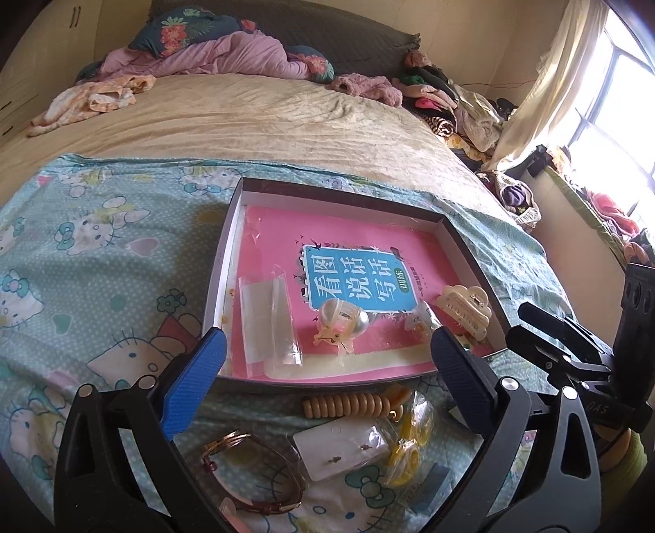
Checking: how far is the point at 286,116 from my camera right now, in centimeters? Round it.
59
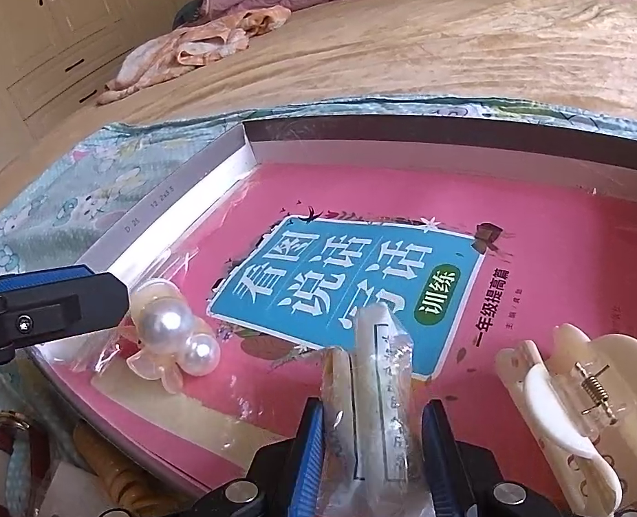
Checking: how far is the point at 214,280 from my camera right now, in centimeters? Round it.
23
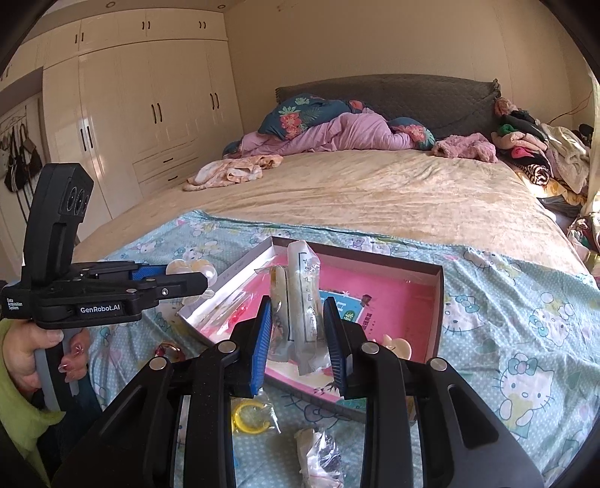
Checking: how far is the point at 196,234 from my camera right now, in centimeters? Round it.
57
